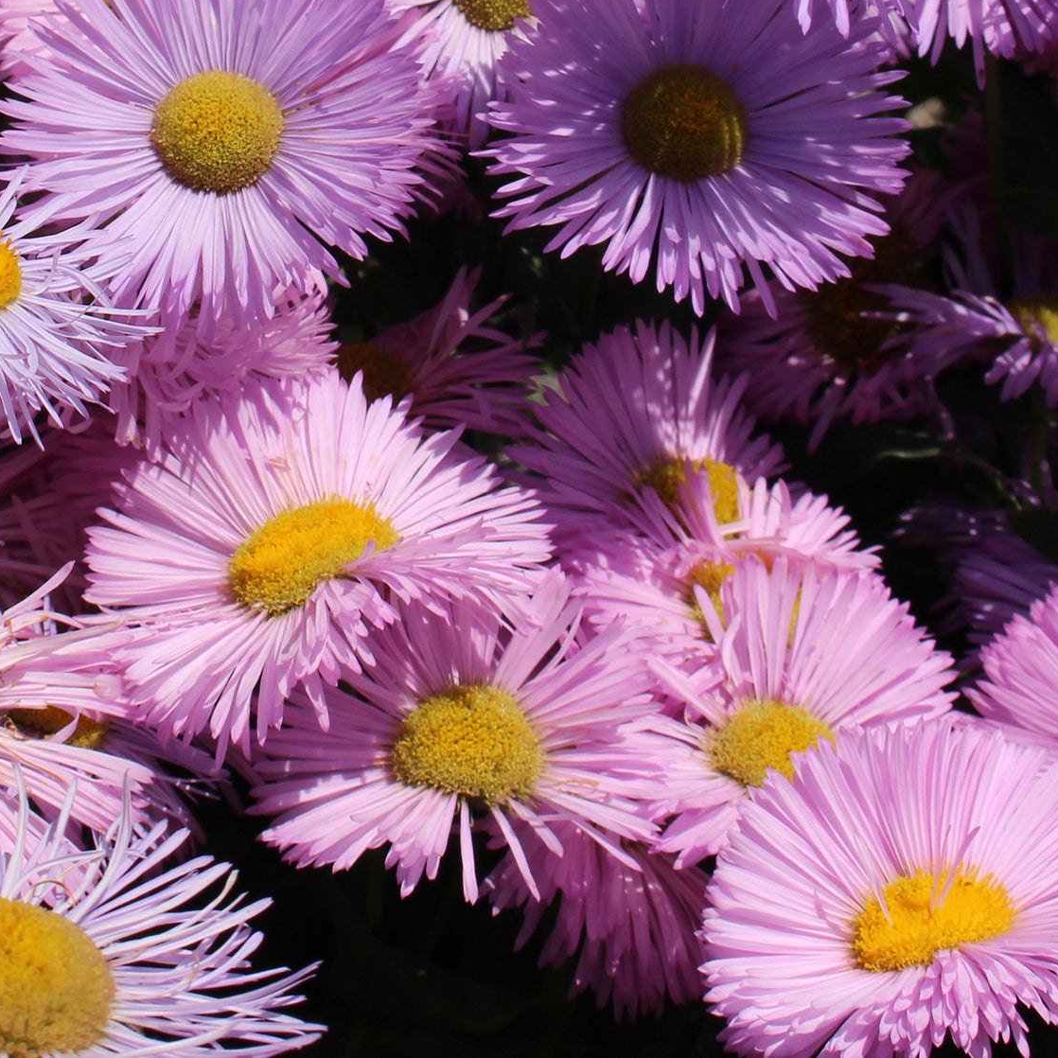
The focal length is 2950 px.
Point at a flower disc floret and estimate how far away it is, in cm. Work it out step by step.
Pixel: (467, 746)
Edge pixels: (394, 738), (541, 752)
Apparent span = sqrt((541 - 394)^2 + (752 - 738)^2) = 148 px
Actual span: about 1.6 cm
Distance from the camera = focal length * actual span / apparent span = 2950 * 1.6 / 148 = 31.9 cm
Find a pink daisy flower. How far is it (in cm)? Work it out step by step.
Pixel: (296, 552)
Edge pixels: (109, 618), (518, 489)
Apparent span = sqrt((518 - 109)^2 + (618 - 489)^2) = 429 px
Actual span: about 4.6 cm
Distance from the camera = focal length * actual span / apparent span = 2950 * 4.6 / 429 = 31.6 cm
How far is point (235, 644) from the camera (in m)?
0.309
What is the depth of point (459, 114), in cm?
34.4
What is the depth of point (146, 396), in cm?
32.7
